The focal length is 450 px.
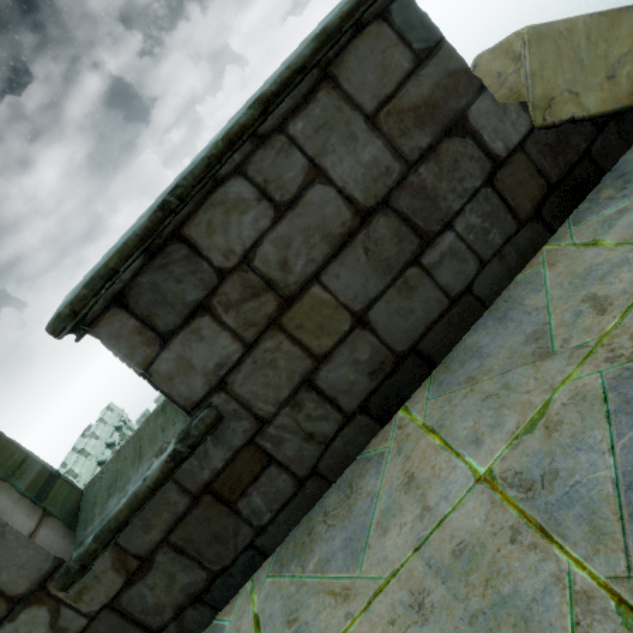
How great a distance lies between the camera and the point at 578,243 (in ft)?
7.83

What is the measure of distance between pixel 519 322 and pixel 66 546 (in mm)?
2515

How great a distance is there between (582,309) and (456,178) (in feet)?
2.94

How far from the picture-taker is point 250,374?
7.43 feet

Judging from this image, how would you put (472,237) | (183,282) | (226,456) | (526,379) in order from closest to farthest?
1. (526,379)
2. (183,282)
3. (226,456)
4. (472,237)

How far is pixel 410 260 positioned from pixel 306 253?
0.56 meters

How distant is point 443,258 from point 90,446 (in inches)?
1421

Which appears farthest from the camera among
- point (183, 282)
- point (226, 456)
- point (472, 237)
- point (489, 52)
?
point (489, 52)

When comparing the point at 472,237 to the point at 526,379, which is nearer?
the point at 526,379

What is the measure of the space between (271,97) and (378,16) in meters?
0.69

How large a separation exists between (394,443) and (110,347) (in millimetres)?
1478

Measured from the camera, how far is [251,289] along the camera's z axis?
2216 mm

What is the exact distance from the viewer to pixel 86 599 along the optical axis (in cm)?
219

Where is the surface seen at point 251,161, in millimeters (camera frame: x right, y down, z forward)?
(-319, -746, 2137)

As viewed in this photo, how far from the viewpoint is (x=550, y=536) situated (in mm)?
1440

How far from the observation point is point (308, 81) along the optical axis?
2155mm

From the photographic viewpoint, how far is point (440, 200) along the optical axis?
95.0 inches

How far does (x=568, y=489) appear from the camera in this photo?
1.50 m

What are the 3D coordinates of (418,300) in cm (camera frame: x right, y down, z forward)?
(53, -9, 245)

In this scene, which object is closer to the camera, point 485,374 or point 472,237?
point 485,374

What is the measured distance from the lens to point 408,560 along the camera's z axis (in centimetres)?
176

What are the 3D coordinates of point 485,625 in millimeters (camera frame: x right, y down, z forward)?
(494, 913, 1389)

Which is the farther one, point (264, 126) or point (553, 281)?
point (553, 281)
